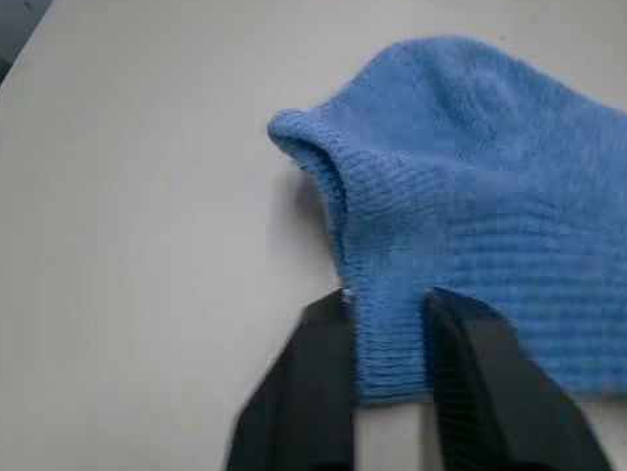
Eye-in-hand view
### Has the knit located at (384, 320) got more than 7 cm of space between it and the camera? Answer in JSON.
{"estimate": true}

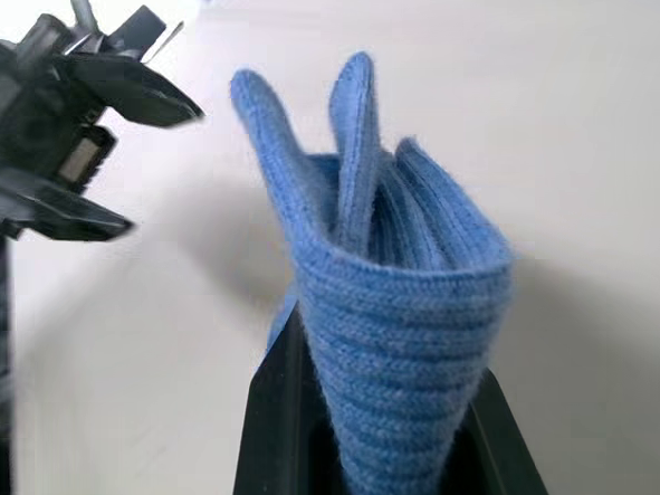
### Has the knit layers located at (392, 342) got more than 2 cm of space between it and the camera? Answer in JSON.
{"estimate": true}

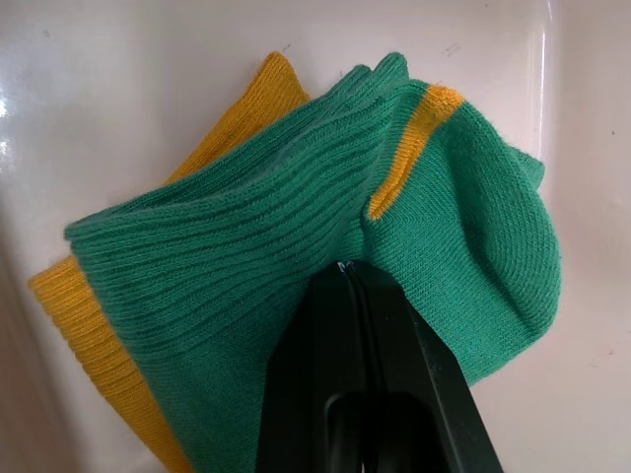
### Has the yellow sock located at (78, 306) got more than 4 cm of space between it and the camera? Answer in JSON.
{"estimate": true}

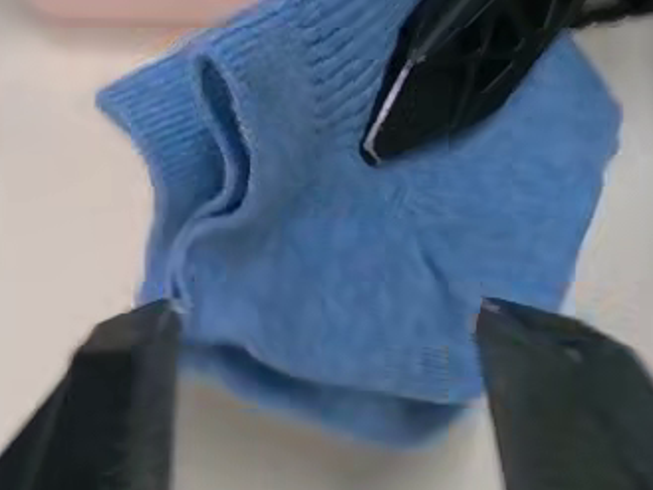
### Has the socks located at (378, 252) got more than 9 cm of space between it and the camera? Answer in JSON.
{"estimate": true}

